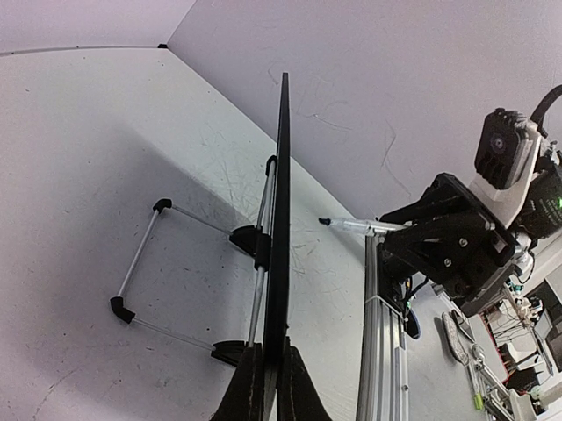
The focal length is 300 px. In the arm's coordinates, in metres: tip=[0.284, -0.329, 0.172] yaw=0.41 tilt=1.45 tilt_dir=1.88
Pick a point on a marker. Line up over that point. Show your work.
Marker: pixel (362, 227)
Going straight down, the gripper lands at: (136, 419)
Gap right in the image ≈ 0.057 m
Gap up in the image ≈ 0.095 m
Image right, in the arm's axes = (cos(yaw), sin(yaw)) = (cos(0.41), sin(0.41)) = (0.917, 0.399)
Image up, in the arm's axes = (-sin(yaw), cos(yaw)) = (-0.399, 0.917)
Move = gap right * image right + gap up * image up = 0.057 * (0.917, 0.399) + 0.095 * (-0.399, 0.917) = (0.014, 0.110) m
Target = tip + move = (0.284, -0.329) + (0.014, 0.110) = (0.298, -0.219) m
Length of the move = sqrt(0.014^2 + 0.110^2) = 0.111 m
Already lined up (within 0.02 m)? 0.111 >= 0.02, so no
